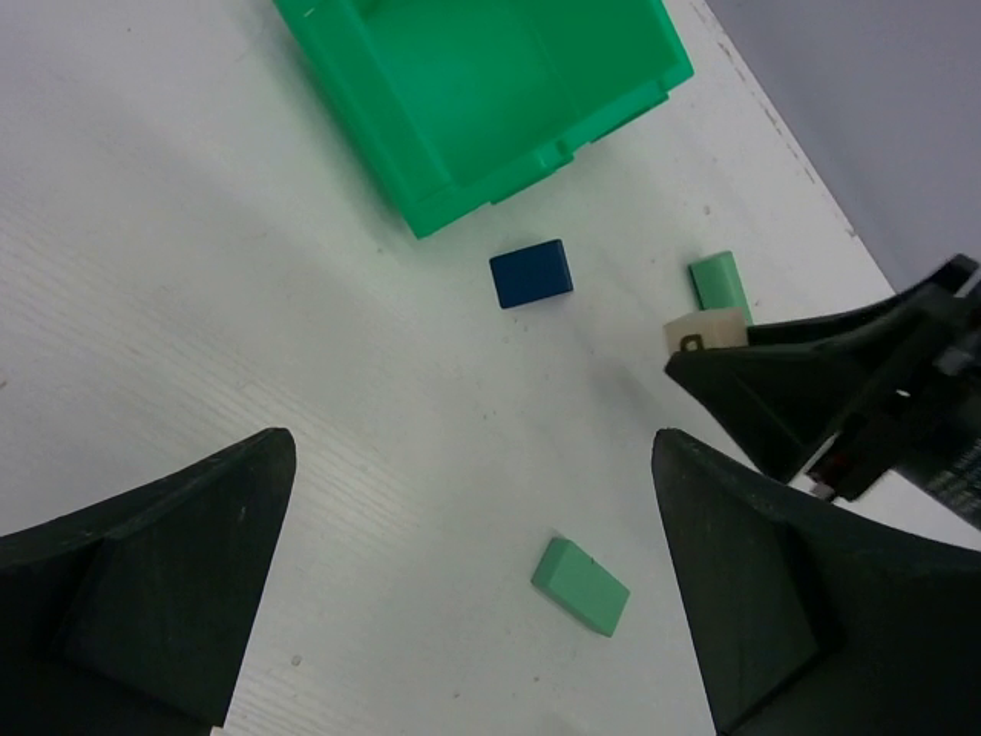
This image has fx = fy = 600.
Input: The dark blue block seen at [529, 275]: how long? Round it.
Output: Approx. 4 centimeters
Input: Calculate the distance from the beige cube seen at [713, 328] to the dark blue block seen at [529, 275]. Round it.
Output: Approx. 10 centimeters
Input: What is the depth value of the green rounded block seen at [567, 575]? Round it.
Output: Approx. 32 centimeters
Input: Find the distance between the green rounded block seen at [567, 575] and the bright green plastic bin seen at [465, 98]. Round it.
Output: Approx. 27 centimeters
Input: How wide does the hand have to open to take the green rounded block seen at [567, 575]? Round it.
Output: Approx. 3 centimeters
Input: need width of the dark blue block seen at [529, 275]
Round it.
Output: Approx. 3 centimeters
